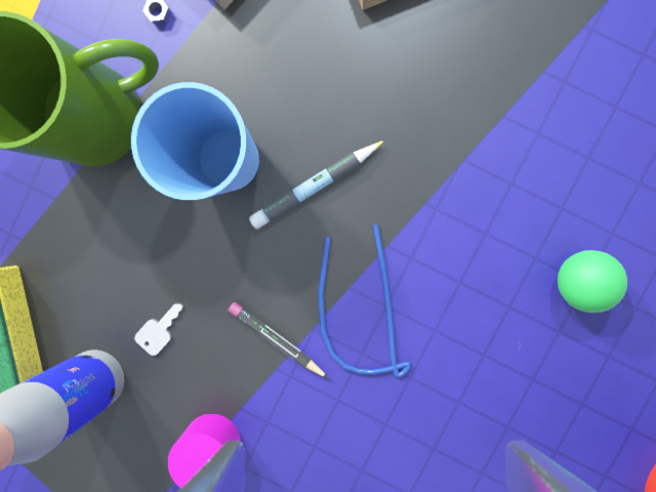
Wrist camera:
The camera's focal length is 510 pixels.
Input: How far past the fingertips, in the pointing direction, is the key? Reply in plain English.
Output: Still 0.247 metres.
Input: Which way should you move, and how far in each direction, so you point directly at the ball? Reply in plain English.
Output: Jog 0.157 metres right and 0.025 metres up.
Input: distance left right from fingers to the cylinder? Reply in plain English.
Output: Probably 0.106 metres left.
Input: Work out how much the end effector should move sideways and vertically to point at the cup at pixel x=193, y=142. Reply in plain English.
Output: You'd go 0.112 metres left and 0.120 metres up.
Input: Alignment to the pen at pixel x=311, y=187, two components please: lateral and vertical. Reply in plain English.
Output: 0.028 metres left and 0.089 metres up in the gripper's own frame.
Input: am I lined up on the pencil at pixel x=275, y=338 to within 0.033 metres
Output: no
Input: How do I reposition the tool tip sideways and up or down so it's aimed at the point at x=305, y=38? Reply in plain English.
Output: Shift 0.033 metres left and 0.198 metres up.
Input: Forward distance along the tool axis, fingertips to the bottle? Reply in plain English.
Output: The bottle is 0.167 metres ahead.
